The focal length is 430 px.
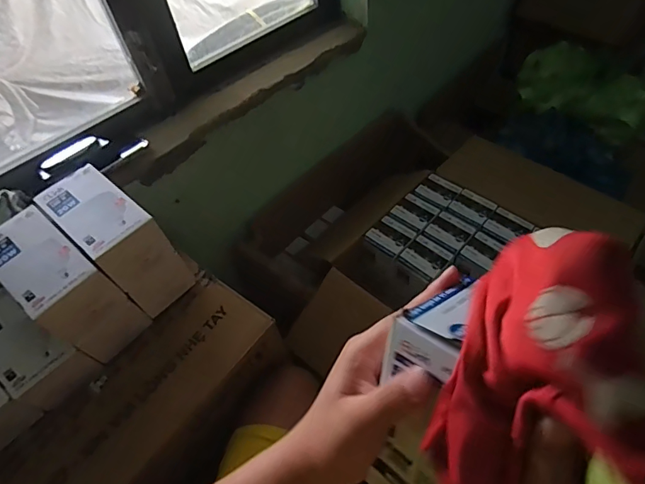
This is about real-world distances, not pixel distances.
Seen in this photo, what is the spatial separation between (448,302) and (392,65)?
89.6 cm

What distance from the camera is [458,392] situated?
21.7 centimetres

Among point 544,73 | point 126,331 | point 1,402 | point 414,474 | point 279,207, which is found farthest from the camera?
point 544,73

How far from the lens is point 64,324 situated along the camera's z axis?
542 millimetres

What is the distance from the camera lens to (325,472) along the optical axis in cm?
28.8

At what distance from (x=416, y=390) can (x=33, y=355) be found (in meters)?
0.521

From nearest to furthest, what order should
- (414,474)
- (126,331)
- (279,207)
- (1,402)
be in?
(414,474) < (1,402) < (126,331) < (279,207)

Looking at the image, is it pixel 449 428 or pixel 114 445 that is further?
pixel 114 445

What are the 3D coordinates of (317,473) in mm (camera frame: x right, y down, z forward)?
(-2, 153, 289)

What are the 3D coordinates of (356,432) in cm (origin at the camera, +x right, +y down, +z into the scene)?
(2.2, 11.8, 26.9)

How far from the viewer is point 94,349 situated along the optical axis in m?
0.602

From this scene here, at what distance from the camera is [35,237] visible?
1.833 ft

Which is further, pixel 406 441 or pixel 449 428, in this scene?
pixel 406 441

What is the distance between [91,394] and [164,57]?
518mm

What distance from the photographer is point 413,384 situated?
24.6 cm

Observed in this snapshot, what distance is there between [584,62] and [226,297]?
1048 mm

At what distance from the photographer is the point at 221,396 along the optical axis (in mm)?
609

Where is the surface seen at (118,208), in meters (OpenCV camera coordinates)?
(-0.252, -0.041, 0.564)

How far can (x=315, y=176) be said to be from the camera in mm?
1010

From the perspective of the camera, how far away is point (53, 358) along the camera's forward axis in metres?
0.569

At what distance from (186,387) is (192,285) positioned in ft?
0.510

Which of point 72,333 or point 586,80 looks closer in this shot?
point 72,333

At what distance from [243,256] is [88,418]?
418 mm
